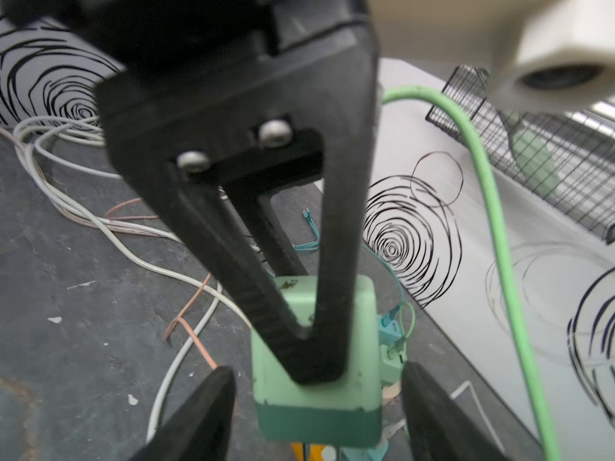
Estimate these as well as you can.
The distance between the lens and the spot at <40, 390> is 23.8 cm.
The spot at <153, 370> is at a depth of 28.3 cm.
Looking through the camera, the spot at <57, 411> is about 23.3 cm away.
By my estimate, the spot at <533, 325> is 45.4 cm from the camera.
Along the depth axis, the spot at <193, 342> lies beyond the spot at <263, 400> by 23.0 cm.
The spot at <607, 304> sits 38.5 cm from the camera.
